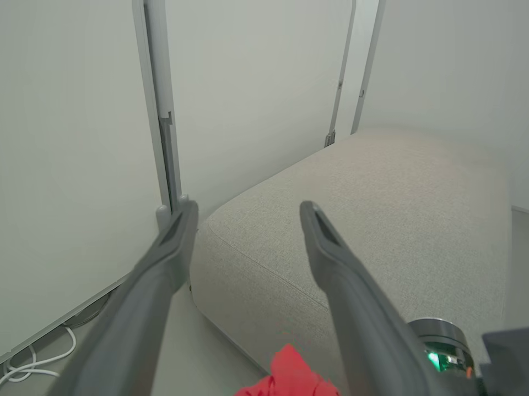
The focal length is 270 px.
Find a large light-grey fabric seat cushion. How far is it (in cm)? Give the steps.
Pixel: (408, 188)
Edges: (192, 293), (510, 226)
Span in the image = √((510 − 192)² + (293 − 226)²) = 325 px
Physical span ≈ 71.0 cm
Depth = focal length × physical span ÷ span in the image = 270 × 71.0 ÷ 325 = 59.0 cm
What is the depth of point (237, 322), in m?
0.52
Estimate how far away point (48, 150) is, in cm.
50.4
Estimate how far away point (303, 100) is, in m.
1.19
